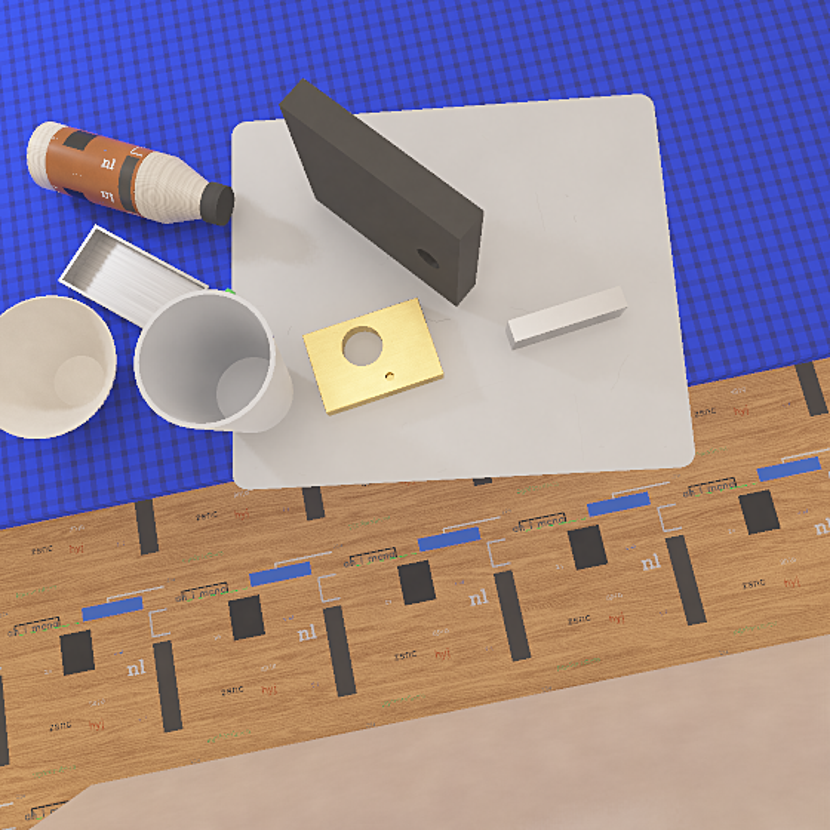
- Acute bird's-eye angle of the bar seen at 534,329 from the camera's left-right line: 17°
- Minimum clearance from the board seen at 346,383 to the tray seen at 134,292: 83 mm
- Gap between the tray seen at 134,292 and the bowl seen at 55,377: 23 mm
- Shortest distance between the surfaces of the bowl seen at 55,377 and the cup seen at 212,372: 48 mm
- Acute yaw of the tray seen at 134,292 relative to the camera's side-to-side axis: 29°
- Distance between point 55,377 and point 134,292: 87 mm
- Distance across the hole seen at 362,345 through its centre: 31 mm
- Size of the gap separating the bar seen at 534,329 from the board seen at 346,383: 55 mm
